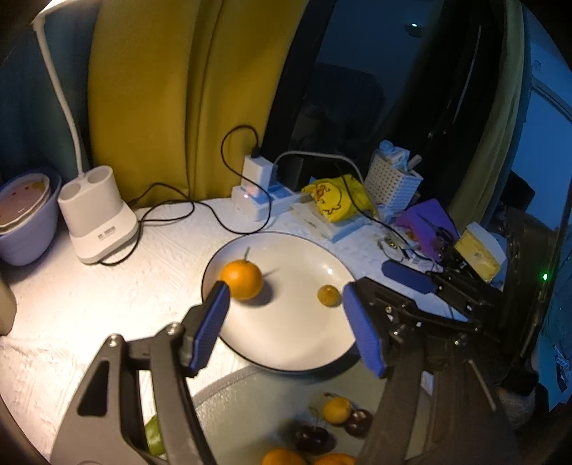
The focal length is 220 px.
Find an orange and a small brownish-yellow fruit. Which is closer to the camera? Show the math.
Orange: at (241, 283), depth ≈ 20.1 cm
Small brownish-yellow fruit: at (329, 295), depth ≈ 23.7 cm
Compare the depths: 20.1 < 23.7
Closer to the camera: orange
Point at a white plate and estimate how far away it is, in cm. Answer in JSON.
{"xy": [286, 250], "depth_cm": 28.5}
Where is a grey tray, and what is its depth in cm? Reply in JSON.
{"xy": [250, 404], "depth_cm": 14.3}
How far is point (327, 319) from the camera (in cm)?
23.3
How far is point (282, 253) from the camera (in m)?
0.283
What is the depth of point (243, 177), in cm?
32.0
